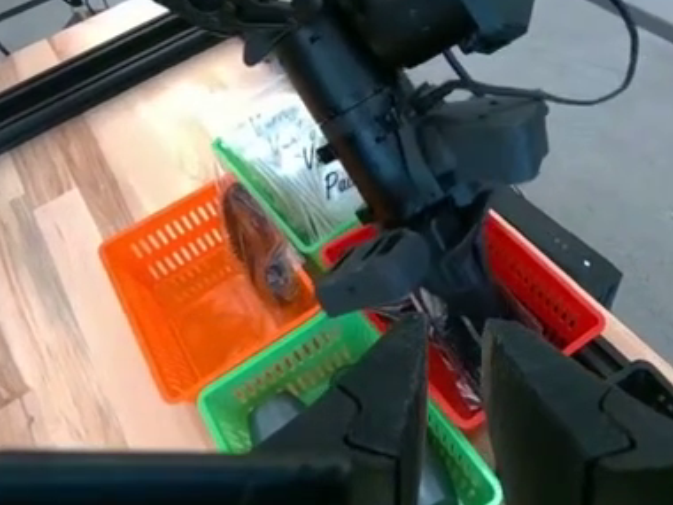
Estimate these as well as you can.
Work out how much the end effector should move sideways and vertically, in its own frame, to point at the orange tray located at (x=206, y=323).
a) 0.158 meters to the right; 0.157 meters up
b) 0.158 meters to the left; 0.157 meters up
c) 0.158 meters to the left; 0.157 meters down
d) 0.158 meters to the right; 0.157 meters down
c) 0.158 meters to the left; 0.157 meters down

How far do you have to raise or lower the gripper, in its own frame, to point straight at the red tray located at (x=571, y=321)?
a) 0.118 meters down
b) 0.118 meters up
a) 0.118 meters down

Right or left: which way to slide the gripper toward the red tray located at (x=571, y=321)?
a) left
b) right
b) right

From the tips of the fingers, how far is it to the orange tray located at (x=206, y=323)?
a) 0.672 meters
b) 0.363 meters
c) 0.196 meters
b) 0.363 meters

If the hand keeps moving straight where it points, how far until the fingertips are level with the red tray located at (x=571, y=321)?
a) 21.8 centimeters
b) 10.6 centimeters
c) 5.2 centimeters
a) 21.8 centimeters

